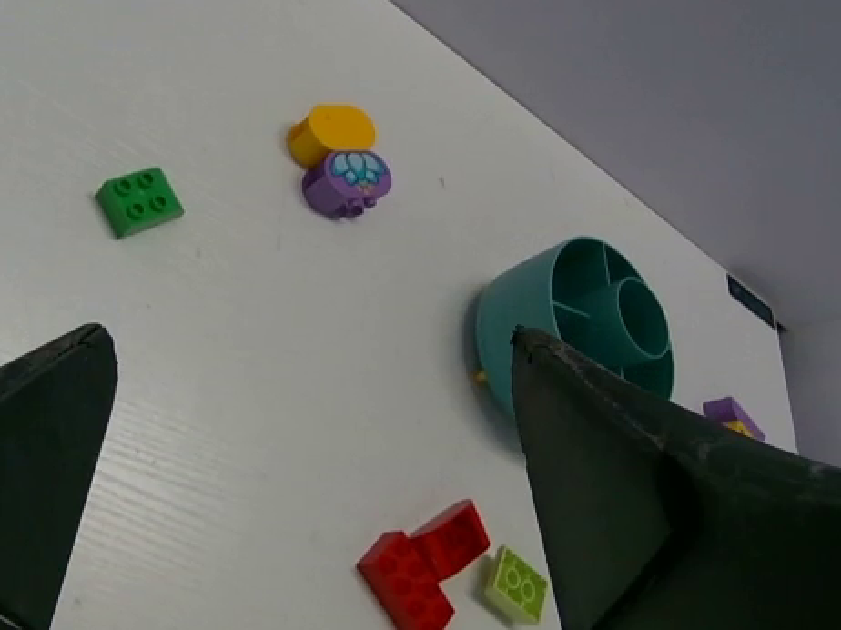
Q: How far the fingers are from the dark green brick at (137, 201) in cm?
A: The separation between the fingertips and the dark green brick at (137, 201) measures 30.7 cm.
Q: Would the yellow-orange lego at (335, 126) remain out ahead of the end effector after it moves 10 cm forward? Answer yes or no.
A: yes
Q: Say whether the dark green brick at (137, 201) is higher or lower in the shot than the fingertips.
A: In the shot, the dark green brick at (137, 201) appears higher than the fingertips.
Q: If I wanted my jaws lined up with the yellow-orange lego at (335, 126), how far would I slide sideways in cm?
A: I need to move sideways to line up with the yellow-orange lego at (335, 126), and the move is 0.3 cm to the right.
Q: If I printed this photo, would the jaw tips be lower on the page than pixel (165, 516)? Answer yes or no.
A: No.
